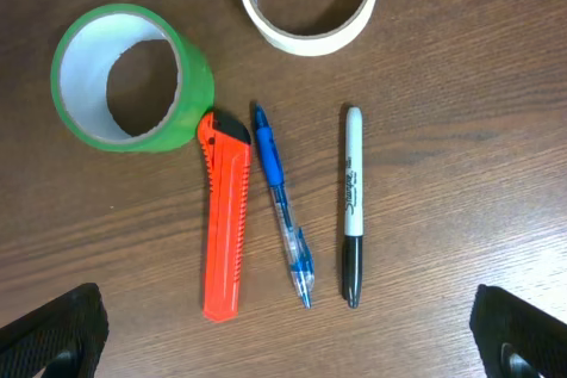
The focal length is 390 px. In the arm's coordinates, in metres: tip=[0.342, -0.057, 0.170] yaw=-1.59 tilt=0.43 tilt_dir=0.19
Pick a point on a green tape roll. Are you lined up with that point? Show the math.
Green tape roll: at (119, 25)
Going straight down, the gripper lands at: (316, 209)
Offset right in the image ≈ -0.127 m
Offset up in the image ≈ 0.121 m
Image right, in the arm's axes = (cos(yaw), sin(yaw)) = (cos(-1.59), sin(-1.59)) = (-0.019, -1.000)
Image up, in the arm's axes = (-sin(yaw), cos(yaw)) = (1.000, -0.019)
Move = offset right × image right + offset up × image up = -0.127 × (-0.019, -1.000) + 0.121 × (1.000, -0.019) = (0.123, 0.125) m
Target = tip + move = (0.342, -0.057) + (0.123, 0.125) = (0.465, 0.068) m
Length of the move = √(0.123² + 0.125²) = 0.175 m
Lined up (within 0.02 m)? 0.175 ≥ 0.02, so no
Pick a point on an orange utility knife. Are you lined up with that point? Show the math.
Orange utility knife: at (222, 132)
Going straight down, the gripper lands at: (316, 209)
Offset right in the image ≈ -0.064 m
Offset up in the image ≈ 0.053 m
Image right, in the arm's axes = (cos(yaw), sin(yaw)) = (cos(-1.59), sin(-1.59)) = (-0.019, -1.000)
Image up, in the arm's axes = (-sin(yaw), cos(yaw)) = (1.000, -0.019)
Move = offset right × image right + offset up × image up = -0.064 × (-0.019, -1.000) + 0.053 × (1.000, -0.019) = (0.054, 0.063) m
Target = tip + move = (0.342, -0.057) + (0.054, 0.063) = (0.396, 0.006) m
Length of the move = √(0.054² + 0.063²) = 0.083 m
Lined up (within 0.02 m)? 0.083 ≥ 0.02, so no
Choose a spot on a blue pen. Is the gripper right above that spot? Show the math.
Blue pen: at (297, 248)
Going straight down, the gripper lands at: (316, 209)
Offset right in the image ≈ -0.013 m
Offset up in the image ≈ -0.027 m
Image right, in the arm's axes = (cos(yaw), sin(yaw)) = (cos(-1.59), sin(-1.59)) = (-0.019, -1.000)
Image up, in the arm's axes = (-sin(yaw), cos(yaw)) = (1.000, -0.019)
Move = offset right × image right + offset up × image up = -0.013 × (-0.019, -1.000) + (-0.027) × (1.000, -0.019) = (-0.027, 0.014) m
Target = tip + move = (0.342, -0.057) + (-0.027, 0.014) = (0.315, -0.043) m
Length of the move = √((-0.027)² + 0.014²) = 0.030 m
Lined up (within 0.02 m)? 0.030 ≥ 0.02, so no
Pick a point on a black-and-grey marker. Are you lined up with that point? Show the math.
Black-and-grey marker: at (355, 205)
Going straight down, the gripper lands at: (316, 209)
Offset right in the image ≈ 0.026 m
Offset up in the image ≈ 0.004 m
Image right, in the arm's axes = (cos(yaw), sin(yaw)) = (cos(-1.59), sin(-1.59)) = (-0.019, -1.000)
Image up, in the arm's axes = (-sin(yaw), cos(yaw)) = (1.000, -0.019)
Move = offset right × image right + offset up × image up = 0.026 × (-0.019, -1.000) + 0.004 × (1.000, -0.019) = (0.004, -0.026) m
Target = tip + move = (0.342, -0.057) + (0.004, -0.026) = (0.346, -0.083) m
Length of the move = √(0.004² + (-0.026)²) = 0.026 m
Lined up (within 0.02 m)? 0.026 ≥ 0.02, so no
